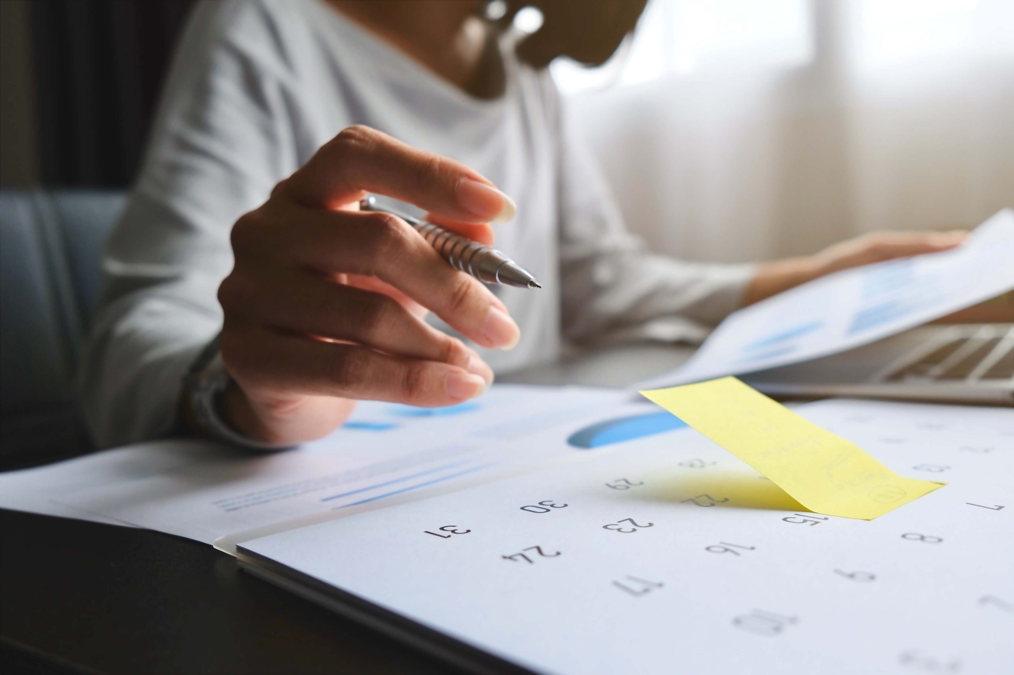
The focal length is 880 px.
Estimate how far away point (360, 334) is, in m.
0.280
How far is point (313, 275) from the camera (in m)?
0.288
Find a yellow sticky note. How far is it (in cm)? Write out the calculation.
Location: (791, 450)
Edges: (643, 391), (906, 503)
Size in the image = sqrt((906 - 643)^2 + (503 - 391)^2) = 286 px
Actual size: about 7.8 cm
Distance from the camera = focal length * actual size / size in the image = 880 * 7.8 / 286 = 24.0 cm
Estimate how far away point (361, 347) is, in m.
0.281
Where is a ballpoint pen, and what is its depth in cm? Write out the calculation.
Location: (462, 251)
Edges: (361, 201), (540, 286)
Size in the image = sqrt((540 - 361)^2 + (286 - 201)^2) = 198 px
Actual size: about 6.0 cm
Distance from the camera = focal length * actual size / size in the image = 880 * 6.0 / 198 = 26.7 cm
